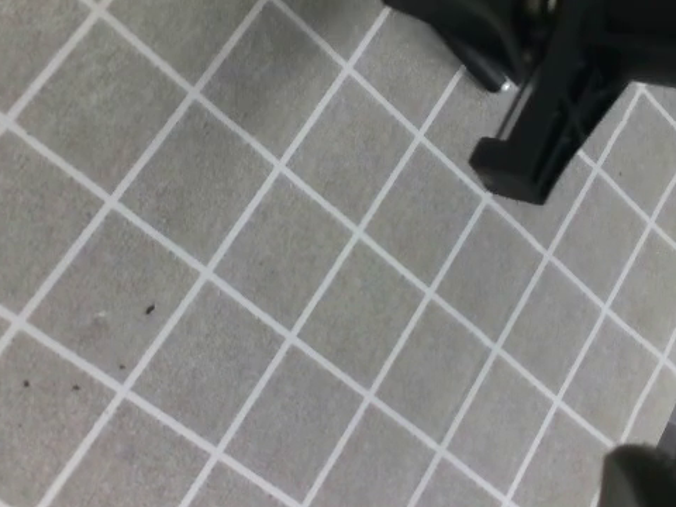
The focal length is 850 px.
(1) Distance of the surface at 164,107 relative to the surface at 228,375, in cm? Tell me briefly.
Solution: As the crow flies, the surface at 228,375 to the surface at 164,107 is 9.3 cm.
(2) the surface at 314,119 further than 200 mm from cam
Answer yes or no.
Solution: Yes
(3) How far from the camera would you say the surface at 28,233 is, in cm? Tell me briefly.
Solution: Looking through the camera, the surface at 28,233 is about 26.6 cm away.
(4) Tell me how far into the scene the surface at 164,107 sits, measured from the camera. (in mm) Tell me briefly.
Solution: From the lens, the surface at 164,107 is about 290 mm away.
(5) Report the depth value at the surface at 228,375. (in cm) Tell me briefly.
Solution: The distance between the lens and the surface at 228,375 is 29.1 cm.
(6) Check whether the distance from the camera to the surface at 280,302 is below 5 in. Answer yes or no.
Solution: No
